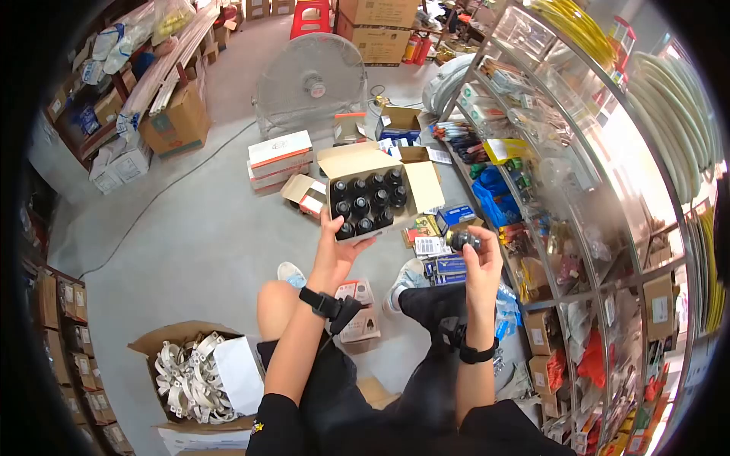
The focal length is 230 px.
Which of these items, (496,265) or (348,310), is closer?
(496,265)

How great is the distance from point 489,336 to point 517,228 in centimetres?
90.5

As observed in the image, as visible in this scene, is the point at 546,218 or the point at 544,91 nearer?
the point at 544,91

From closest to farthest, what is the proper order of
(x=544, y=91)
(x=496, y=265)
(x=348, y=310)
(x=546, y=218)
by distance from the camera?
(x=496, y=265) < (x=348, y=310) < (x=544, y=91) < (x=546, y=218)

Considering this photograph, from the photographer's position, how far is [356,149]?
449 millimetres

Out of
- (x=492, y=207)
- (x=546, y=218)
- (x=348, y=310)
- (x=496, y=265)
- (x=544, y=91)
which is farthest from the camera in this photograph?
(x=492, y=207)

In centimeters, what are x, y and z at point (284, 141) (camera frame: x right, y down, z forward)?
(-38.7, -38.3, 89.5)

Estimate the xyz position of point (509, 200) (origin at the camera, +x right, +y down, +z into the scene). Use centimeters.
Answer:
(65.0, -14.9, 98.6)

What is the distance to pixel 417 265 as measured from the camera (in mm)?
985

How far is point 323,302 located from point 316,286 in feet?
0.09

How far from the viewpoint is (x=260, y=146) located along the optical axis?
85.9cm

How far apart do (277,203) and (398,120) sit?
2.391 ft

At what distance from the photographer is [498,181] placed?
101.3 centimetres

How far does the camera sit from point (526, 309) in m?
0.92

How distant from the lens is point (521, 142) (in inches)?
36.67

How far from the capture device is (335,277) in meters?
0.36

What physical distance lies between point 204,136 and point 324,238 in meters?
1.26

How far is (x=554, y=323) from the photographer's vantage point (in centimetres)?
84.0

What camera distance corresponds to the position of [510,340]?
0.96 m

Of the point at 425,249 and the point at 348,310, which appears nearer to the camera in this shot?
the point at 348,310

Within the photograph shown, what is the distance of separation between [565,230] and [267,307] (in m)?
1.04

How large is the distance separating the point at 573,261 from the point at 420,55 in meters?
1.80

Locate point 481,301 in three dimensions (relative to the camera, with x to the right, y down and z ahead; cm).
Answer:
(14.9, 9.7, 29.2)
